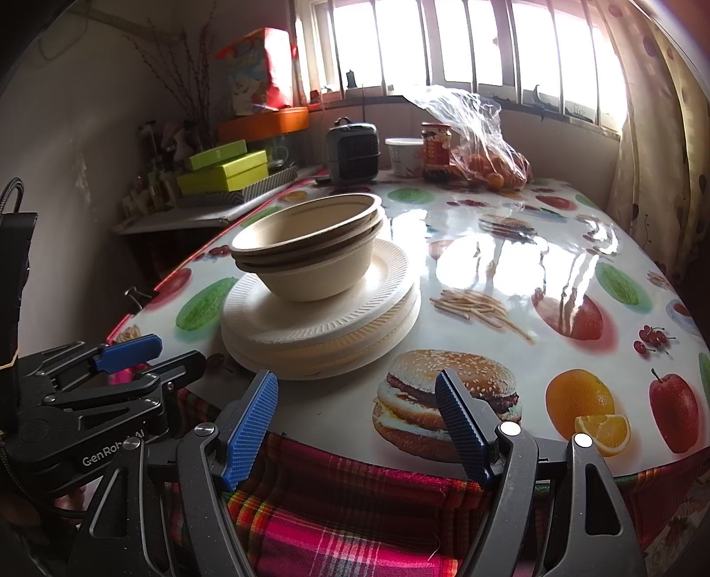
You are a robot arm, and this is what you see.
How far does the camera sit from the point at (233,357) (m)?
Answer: Its depth is about 0.190m.
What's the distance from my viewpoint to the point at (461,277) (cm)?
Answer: I'd estimate 25.6cm.
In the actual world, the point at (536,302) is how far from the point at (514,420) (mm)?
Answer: My estimate is 130mm.
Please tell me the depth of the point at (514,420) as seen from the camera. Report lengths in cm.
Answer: It's about 13.5cm away.
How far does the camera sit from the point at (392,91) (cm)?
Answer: About 66.3cm from the camera.
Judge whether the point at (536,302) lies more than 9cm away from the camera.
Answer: yes
